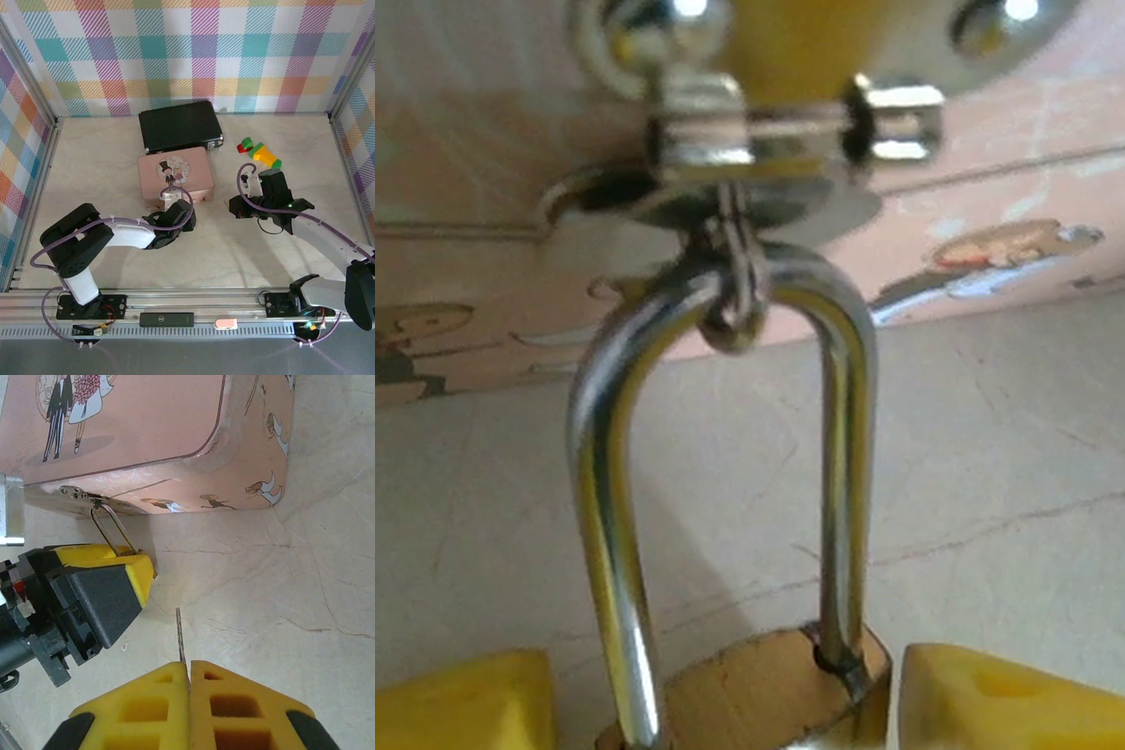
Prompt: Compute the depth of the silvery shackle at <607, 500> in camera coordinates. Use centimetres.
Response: Roughly 5.6 centimetres.

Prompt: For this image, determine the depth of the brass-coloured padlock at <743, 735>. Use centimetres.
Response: Roughly 7.3 centimetres.

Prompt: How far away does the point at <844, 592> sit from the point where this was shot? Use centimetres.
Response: Roughly 7.8 centimetres.

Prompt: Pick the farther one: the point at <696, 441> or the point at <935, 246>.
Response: The point at <696, 441>.

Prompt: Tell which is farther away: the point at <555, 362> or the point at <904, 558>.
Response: The point at <904, 558>.

